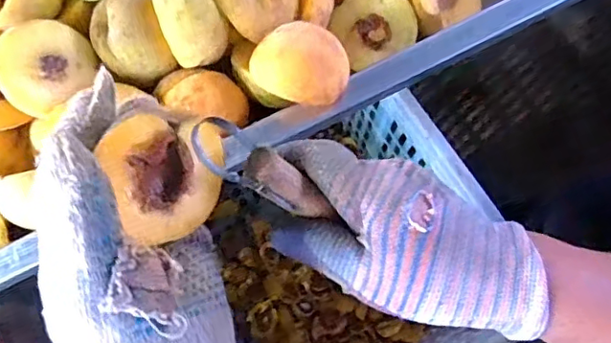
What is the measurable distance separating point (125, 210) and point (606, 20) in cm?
88.1

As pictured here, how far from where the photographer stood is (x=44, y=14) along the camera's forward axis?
376mm

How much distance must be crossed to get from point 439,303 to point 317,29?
20.1cm

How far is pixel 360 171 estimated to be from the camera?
0.269m

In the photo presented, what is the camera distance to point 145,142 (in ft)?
0.833

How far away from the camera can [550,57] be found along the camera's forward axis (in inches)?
35.65

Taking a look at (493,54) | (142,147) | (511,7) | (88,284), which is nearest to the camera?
(88,284)

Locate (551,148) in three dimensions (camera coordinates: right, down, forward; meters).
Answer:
(0.407, -0.037, 0.928)

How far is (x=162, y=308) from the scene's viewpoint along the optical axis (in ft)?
0.763

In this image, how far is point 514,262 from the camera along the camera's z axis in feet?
0.869

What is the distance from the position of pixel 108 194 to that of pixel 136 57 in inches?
6.84

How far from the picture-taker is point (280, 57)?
36.6 cm

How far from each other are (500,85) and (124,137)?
0.778 m

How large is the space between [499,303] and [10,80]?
317 mm

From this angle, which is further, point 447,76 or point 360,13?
point 447,76

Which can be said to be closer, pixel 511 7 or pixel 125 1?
pixel 125 1

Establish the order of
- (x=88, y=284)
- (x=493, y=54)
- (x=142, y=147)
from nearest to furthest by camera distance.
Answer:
(x=88, y=284) < (x=142, y=147) < (x=493, y=54)

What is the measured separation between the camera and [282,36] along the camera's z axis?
14.63 inches

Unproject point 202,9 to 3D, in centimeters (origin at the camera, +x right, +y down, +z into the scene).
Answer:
(-6.8, -10.8, 37.2)

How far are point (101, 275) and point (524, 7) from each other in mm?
351

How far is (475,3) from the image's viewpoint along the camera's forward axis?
0.450m

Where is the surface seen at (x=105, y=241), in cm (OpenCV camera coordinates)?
(-8.1, 2.8, 22.6)

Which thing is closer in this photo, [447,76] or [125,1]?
[125,1]
